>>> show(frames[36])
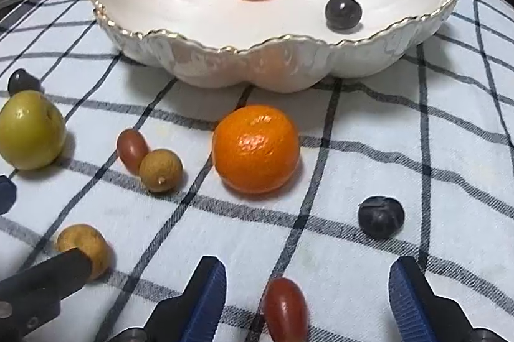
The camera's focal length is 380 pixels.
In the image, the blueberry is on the right.
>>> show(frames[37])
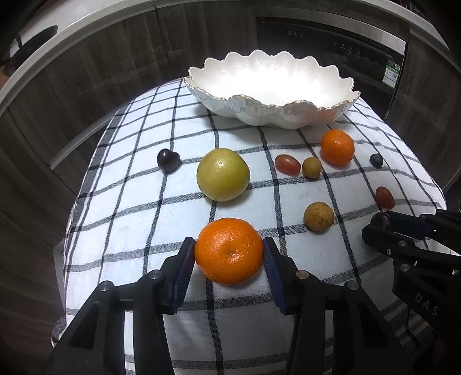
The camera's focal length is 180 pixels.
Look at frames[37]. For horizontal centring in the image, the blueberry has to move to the left.
